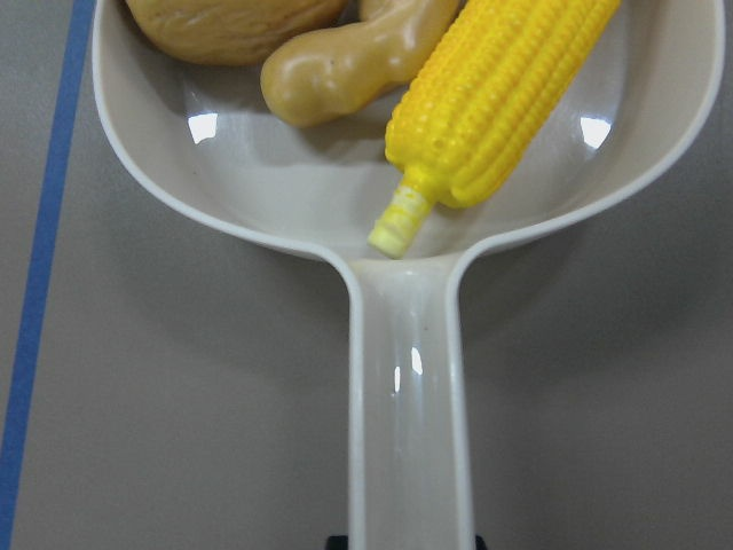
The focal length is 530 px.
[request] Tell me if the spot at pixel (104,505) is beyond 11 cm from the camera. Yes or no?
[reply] Yes.
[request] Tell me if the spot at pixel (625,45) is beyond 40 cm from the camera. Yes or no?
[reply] No.
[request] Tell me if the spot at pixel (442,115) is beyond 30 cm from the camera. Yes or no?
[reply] No.
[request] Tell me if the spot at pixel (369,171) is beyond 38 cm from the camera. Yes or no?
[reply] No.
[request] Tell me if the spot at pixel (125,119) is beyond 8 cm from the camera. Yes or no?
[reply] Yes.
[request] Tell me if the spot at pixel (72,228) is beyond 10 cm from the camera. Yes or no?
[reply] Yes.
